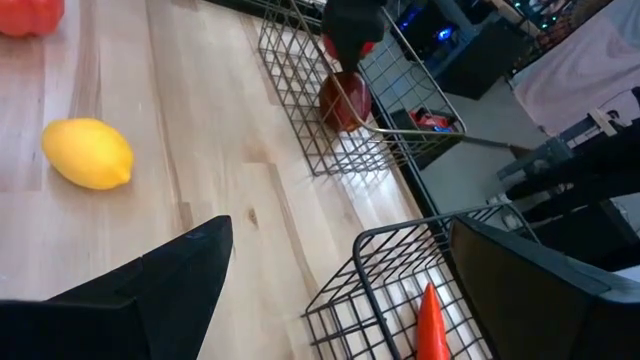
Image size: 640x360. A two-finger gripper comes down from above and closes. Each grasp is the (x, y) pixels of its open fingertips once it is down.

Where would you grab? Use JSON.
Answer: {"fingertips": [[34, 136], [140, 181]]}

